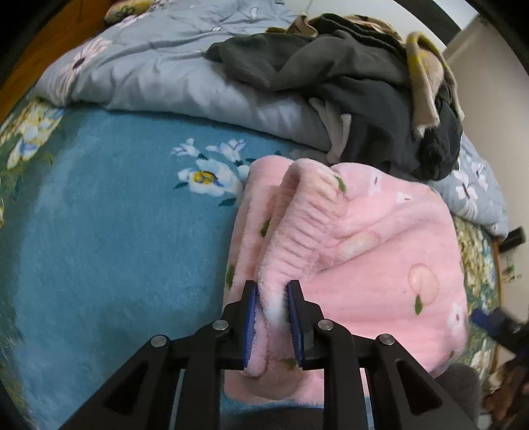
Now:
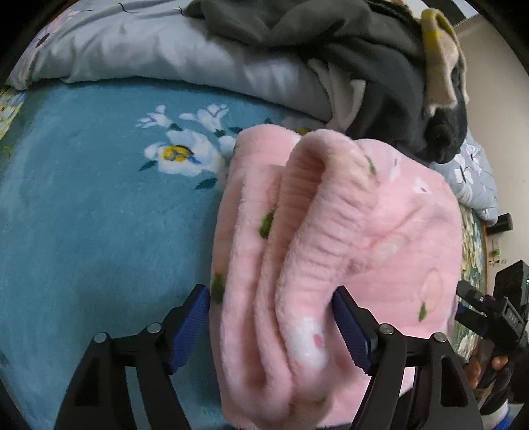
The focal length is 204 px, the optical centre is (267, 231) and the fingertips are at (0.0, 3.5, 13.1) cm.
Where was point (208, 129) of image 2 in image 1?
[229, 160]
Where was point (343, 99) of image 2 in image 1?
[337, 131]
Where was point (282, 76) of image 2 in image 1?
[288, 115]
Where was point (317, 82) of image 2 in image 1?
[317, 118]
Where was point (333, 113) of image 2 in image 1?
[331, 144]
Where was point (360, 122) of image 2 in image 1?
[351, 149]
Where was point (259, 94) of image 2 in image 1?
[270, 130]
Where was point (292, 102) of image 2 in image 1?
[297, 136]
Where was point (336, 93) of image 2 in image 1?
[331, 126]
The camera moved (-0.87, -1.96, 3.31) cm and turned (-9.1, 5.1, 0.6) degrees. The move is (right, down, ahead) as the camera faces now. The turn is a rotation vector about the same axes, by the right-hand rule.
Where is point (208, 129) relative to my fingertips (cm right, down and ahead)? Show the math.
Match in image 1: (229, 160)
Lens distortion: too large to triangulate
Estimated depth ≈ 14.5 cm
Right of the camera ≈ -4.7 cm
Down from the camera ≈ -8.2 cm
From the fingertips = (right, down, depth) - fingertips = (-4.7, -8.2, 14.5) - (0.0, 3.5, 13.1) = (-4.7, -11.7, 1.4) cm
Between the fingers? no
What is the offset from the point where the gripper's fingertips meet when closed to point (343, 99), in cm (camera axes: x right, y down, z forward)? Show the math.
Match in image 1: (337, 131)
Lens distortion: too large to triangulate
Estimated depth ≈ 15.3 cm
Right of the camera ≈ 7.1 cm
Down from the camera ≈ -12.4 cm
From the fingertips = (right, down, depth) - fingertips = (7.1, -12.4, 15.3) - (0.0, 3.5, 13.1) = (7.1, -15.9, 2.2) cm
Between the fingers? no
